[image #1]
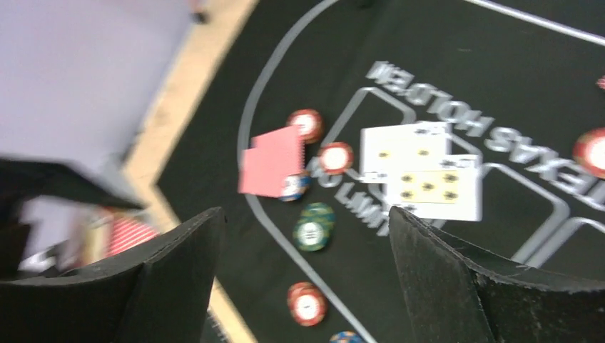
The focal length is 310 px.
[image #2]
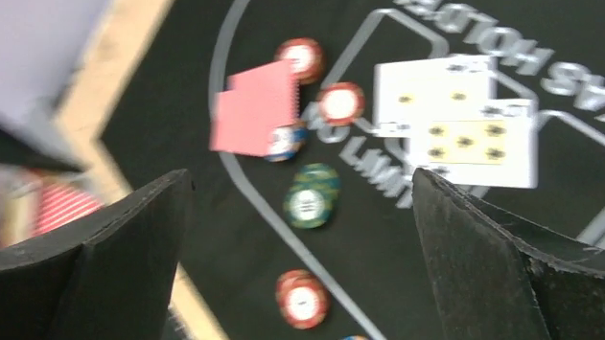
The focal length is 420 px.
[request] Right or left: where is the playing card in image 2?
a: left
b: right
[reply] b
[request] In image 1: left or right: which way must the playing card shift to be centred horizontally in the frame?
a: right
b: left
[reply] b
